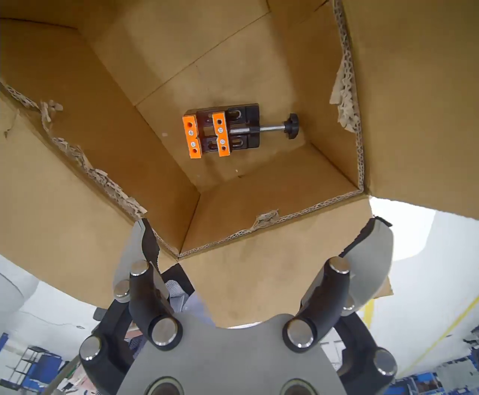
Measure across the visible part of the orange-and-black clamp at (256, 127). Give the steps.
Physical span ≈ 15.7 cm
Edge pixels: (185, 134), (299, 124)
Span in pixels = √((299 - 185)² + (134 - 124)²) = 114 px
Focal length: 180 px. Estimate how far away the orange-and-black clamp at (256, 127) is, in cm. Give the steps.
Depth = focal length · physical span / span in pixels = 180 · 15.7 / 114 = 24.8 cm
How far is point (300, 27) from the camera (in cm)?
14.9
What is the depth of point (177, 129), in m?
0.292
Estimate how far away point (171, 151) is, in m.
0.310
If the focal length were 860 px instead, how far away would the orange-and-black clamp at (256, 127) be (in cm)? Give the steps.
Depth = focal length · physical span / span in pixels = 860 · 15.7 / 114 = 118.4 cm
